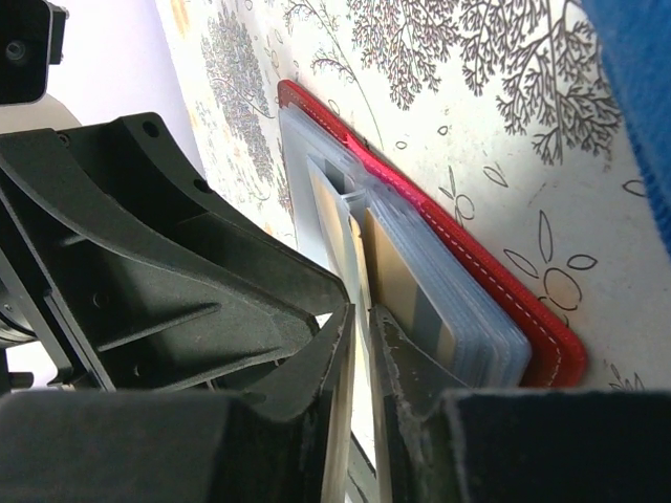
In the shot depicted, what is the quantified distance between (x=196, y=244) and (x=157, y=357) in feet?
0.15

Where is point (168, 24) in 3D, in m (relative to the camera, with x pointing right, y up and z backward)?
(-0.167, 0.228, -0.466)

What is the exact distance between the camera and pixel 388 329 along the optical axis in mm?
119

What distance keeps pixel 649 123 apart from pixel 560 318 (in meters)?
0.06

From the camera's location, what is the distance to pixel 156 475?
31 millimetres

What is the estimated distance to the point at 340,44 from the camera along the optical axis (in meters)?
0.14

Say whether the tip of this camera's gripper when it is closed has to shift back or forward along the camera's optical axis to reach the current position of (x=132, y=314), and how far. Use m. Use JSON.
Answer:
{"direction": "forward", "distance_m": 0.021}

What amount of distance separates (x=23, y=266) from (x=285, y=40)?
129mm

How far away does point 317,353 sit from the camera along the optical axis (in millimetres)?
101

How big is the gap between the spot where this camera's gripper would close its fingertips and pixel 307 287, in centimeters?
3.4

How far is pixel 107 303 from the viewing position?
16.9 centimetres

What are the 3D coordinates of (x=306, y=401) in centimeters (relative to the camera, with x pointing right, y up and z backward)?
(-0.5, -2.4, -7.3)

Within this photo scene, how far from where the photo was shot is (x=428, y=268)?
0.366 ft

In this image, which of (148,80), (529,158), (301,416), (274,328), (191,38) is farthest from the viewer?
(148,80)

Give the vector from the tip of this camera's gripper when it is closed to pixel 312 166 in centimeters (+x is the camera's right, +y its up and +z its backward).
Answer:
(-1.7, 5.2, -2.2)

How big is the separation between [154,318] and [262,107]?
0.432 ft

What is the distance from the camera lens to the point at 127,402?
3.4cm

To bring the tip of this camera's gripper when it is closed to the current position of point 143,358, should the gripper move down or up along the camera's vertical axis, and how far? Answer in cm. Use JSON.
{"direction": "down", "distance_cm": 2.1}

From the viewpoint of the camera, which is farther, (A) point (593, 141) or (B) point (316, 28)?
(B) point (316, 28)

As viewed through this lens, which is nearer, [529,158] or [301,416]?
[301,416]

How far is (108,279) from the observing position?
0.17 m

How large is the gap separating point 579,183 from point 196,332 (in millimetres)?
134

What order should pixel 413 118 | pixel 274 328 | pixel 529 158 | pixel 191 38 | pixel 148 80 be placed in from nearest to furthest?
pixel 529 158
pixel 413 118
pixel 274 328
pixel 191 38
pixel 148 80

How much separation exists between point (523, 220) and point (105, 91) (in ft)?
1.87

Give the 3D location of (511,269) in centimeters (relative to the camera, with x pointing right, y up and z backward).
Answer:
(4.1, -0.4, -10.2)

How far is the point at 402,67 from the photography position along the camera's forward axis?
0.12 m

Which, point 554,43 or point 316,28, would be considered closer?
point 554,43
